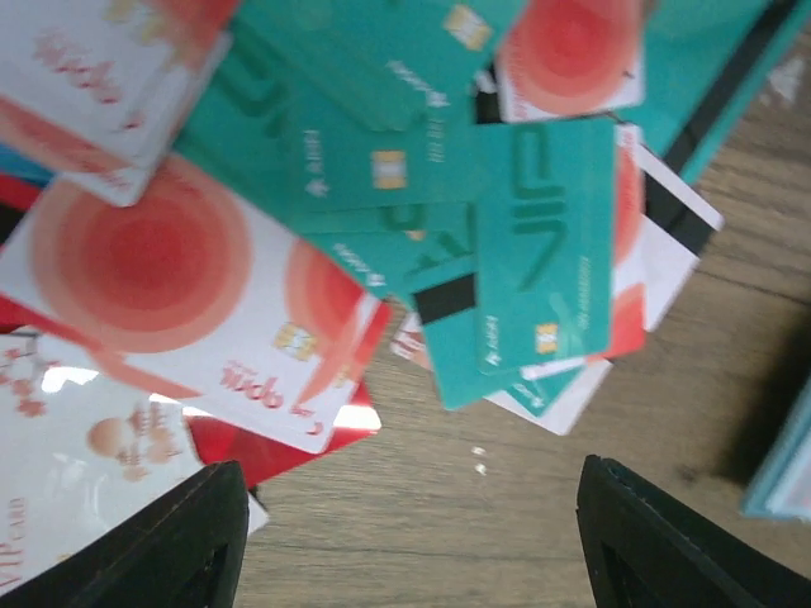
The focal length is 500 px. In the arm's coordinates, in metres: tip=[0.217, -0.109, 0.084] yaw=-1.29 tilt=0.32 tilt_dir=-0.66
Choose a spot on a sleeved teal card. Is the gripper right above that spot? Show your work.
Sleeved teal card: pixel (545, 214)
Where the gripper would land: (356, 364)
Gap right in the picture ≈ 0.067 m
Gap up in the picture ≈ 0.045 m
Picture right, in the arm's axes = (cos(yaw), sin(yaw)) = (cos(-1.29), sin(-1.29)) = (0.277, -0.961)
Picture up, in the arm's axes = (-sin(yaw), cos(yaw)) = (0.961, 0.277)
Move = gap right × picture right + gap up × picture up = 0.067 × (0.277, -0.961) + 0.045 × (0.961, 0.277) = (0.062, -0.052) m
Target = tip + move = (0.217, -0.109) + (0.062, -0.052) = (0.279, -0.161) m
Distance to move = √(0.062² + (-0.052)²) = 0.081 m
Lined up (within 0.02 m)? 0.081 ≥ 0.02, so no
